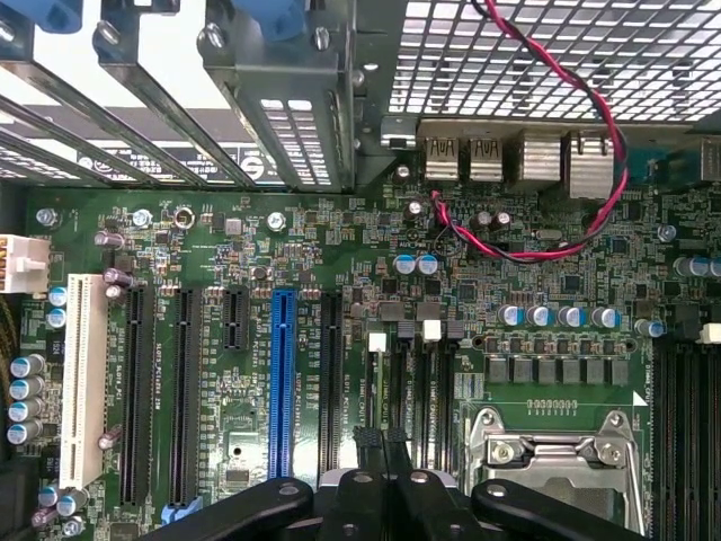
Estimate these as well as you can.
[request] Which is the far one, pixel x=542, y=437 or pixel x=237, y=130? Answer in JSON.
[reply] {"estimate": "pixel x=542, y=437"}
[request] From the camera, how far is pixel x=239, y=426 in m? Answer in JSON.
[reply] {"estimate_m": 0.192}
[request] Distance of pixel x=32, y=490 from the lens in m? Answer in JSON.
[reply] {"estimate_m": 0.183}
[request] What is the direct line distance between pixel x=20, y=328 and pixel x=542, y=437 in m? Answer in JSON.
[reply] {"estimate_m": 0.232}
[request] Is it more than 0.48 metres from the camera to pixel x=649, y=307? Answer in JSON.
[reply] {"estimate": false}
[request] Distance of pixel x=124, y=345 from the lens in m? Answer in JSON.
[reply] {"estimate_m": 0.187}
